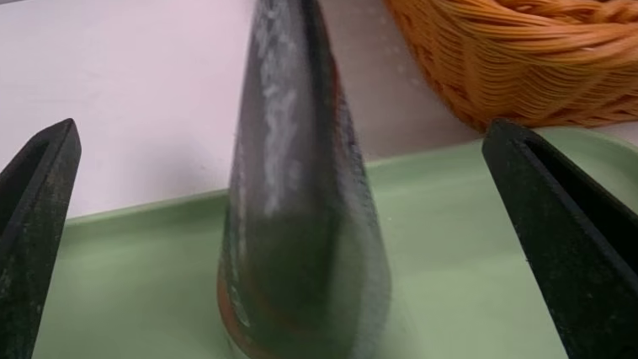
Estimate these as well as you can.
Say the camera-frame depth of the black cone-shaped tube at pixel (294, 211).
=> ~7.8cm
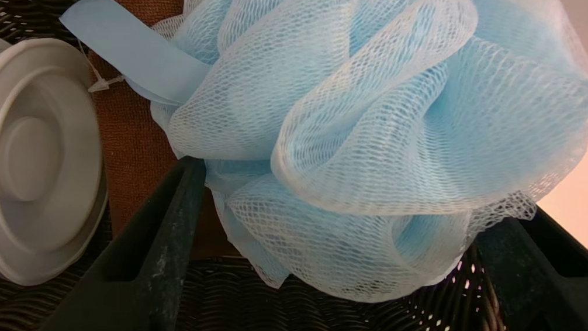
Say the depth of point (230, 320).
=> ~17.8cm
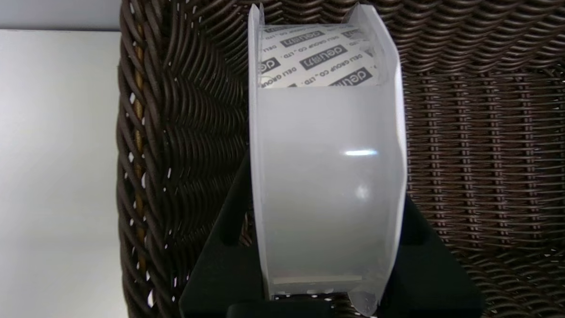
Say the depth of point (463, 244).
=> ~22.1cm
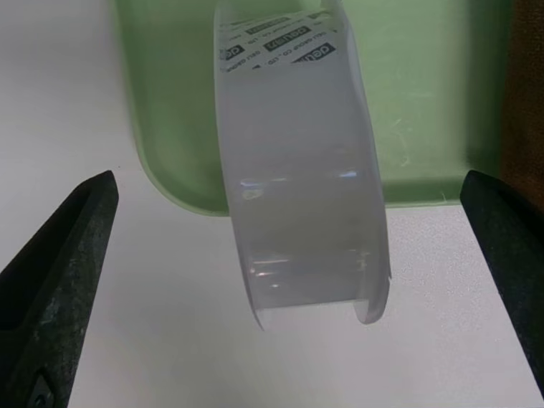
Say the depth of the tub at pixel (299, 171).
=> ~11.2cm
